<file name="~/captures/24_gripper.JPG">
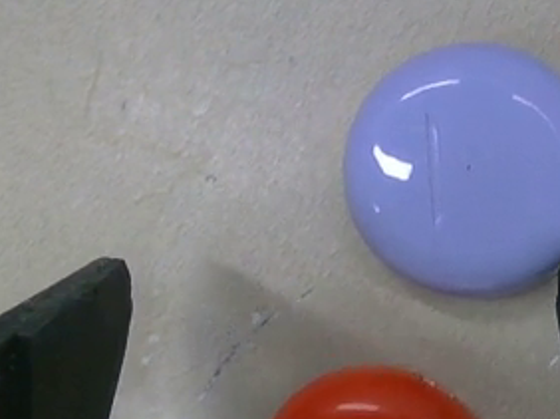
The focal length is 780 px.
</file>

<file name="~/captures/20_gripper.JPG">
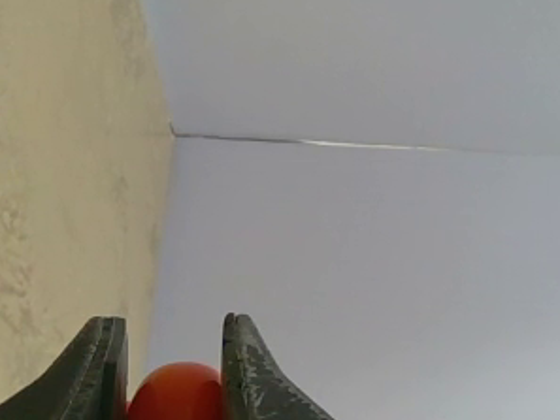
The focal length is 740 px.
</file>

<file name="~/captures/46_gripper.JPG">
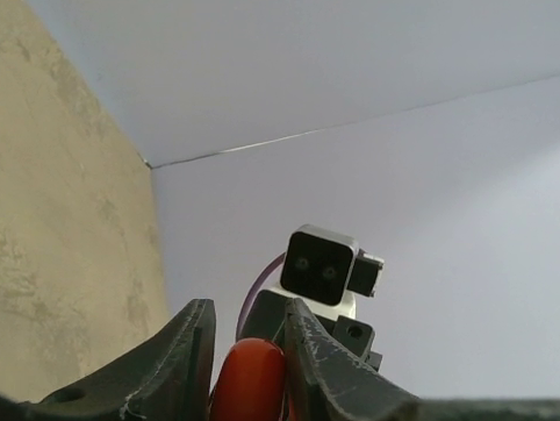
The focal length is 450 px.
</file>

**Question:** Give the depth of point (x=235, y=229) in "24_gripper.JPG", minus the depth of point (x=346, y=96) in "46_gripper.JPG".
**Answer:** -65.9 centimetres

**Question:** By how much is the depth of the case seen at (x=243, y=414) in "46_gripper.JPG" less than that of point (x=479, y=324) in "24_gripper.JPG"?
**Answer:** 4.1 centimetres

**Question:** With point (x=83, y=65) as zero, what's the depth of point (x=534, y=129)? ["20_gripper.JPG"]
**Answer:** 39.9 centimetres

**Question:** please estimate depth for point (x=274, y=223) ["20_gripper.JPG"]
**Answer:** 90.2 centimetres

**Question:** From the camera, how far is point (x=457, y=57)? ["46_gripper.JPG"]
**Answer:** 80.3 centimetres

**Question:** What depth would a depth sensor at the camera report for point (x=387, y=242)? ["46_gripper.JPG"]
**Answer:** 81.4 centimetres

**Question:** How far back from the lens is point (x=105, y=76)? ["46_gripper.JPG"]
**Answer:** 64.9 centimetres

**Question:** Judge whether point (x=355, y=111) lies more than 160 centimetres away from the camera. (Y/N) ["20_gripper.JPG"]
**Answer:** N

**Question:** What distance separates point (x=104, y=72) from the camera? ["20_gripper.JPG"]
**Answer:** 55.7 centimetres

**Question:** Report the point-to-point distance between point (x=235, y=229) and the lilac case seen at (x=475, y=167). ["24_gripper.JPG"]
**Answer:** 5.7 centimetres

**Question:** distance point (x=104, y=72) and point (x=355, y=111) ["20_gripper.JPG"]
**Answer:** 39.3 centimetres

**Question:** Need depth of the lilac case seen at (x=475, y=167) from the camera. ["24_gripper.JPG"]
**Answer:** 14.5 centimetres

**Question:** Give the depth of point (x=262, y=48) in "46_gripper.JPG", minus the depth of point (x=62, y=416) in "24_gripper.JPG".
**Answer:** 55.8 centimetres

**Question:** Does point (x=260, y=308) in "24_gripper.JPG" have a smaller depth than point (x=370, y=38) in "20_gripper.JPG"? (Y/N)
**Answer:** Y

